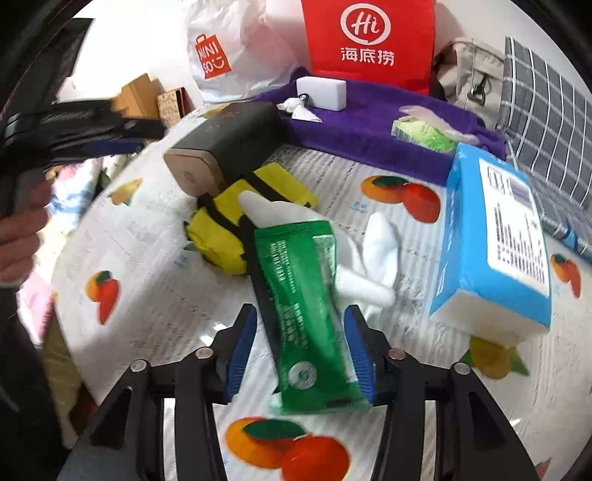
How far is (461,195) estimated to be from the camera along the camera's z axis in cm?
13.3

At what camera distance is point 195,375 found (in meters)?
0.06

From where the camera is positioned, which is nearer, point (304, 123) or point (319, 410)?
point (319, 410)

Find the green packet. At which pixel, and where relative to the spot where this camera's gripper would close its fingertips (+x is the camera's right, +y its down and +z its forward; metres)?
[303,307], offset (0.001, -0.004, 0.003)

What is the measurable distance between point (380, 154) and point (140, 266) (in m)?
0.28

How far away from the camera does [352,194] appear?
212 mm

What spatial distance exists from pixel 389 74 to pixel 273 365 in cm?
44.4

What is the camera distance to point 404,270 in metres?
0.16

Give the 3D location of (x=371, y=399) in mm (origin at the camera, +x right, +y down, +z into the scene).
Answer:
(24, 50, 64)

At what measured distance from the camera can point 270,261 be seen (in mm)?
149

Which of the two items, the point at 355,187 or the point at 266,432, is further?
the point at 355,187

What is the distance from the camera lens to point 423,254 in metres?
0.17

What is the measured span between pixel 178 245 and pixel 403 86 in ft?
1.38

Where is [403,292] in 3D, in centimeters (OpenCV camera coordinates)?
(7.5, 3.0, 15.4)

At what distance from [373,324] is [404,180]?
0.514ft

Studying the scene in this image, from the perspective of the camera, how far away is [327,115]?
304 mm

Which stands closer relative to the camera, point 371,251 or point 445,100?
point 371,251

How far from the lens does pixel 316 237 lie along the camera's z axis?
0.15 metres
